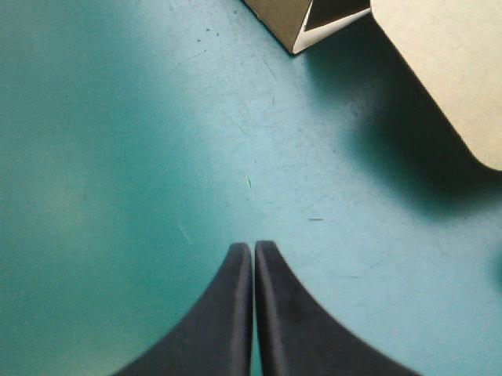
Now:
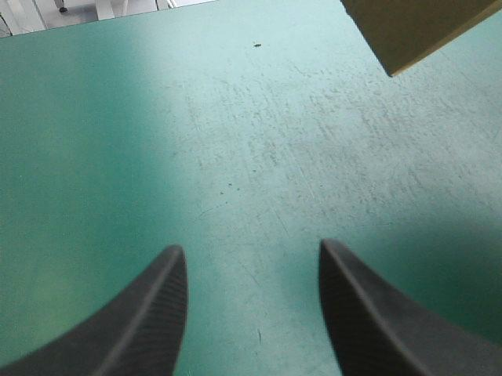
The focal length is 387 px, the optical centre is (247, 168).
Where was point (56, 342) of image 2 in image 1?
on the gripper
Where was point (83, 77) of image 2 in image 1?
out of view
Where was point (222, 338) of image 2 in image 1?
[209, 189]
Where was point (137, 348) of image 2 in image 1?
on the gripper
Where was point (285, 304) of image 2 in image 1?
[276, 151]
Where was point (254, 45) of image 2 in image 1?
out of view
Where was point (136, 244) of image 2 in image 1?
[105, 101]
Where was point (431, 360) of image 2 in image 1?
on the gripper
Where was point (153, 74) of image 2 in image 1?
out of view
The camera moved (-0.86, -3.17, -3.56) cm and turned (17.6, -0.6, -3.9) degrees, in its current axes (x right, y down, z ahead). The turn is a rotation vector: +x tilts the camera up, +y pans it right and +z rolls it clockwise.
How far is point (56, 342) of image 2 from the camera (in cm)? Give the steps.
Same point in image 1: it moves with the camera, so can't triangulate
Depth ≈ 7.0 cm
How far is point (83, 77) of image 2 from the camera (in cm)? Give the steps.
Same point in image 1: out of view, so can't triangulate
Depth ≈ 51.8 cm
